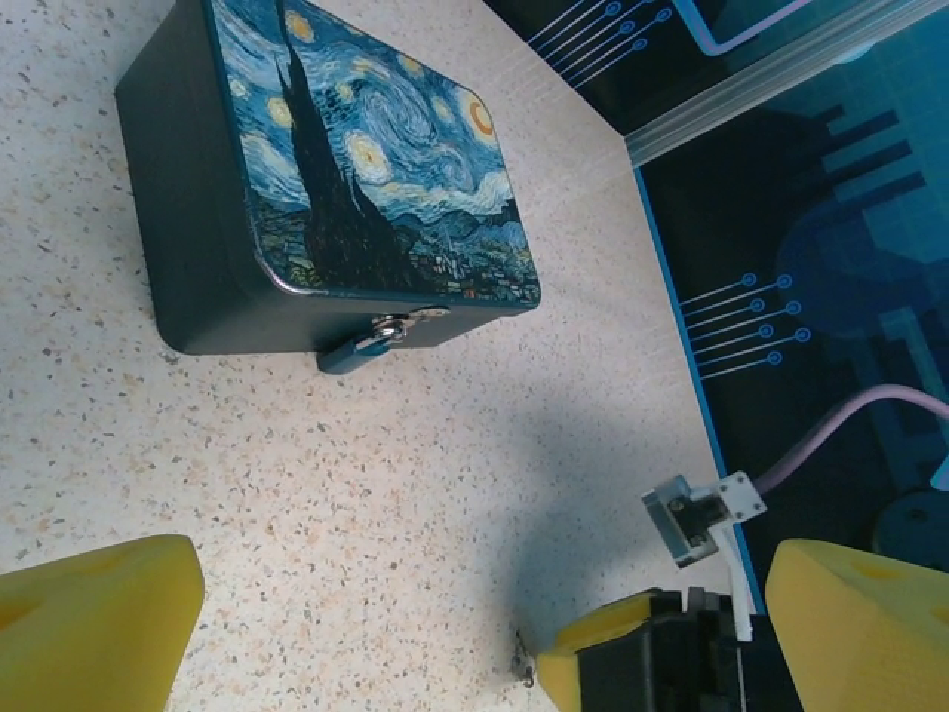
To touch the key near (522, 677) and then the padlock near (366, 344), should the gripper travel to the right or left? -> left
Suppose the padlock near (366, 344) gets towed away from the key near (522, 677). Which side of the padlock near (366, 344) is at the back, right or left? -> right
